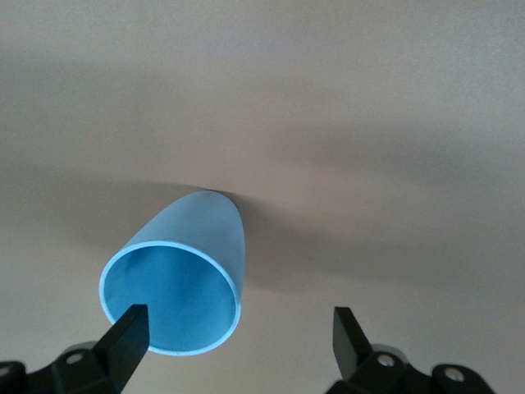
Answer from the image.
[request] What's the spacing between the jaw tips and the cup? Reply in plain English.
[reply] 0.100 meters away.
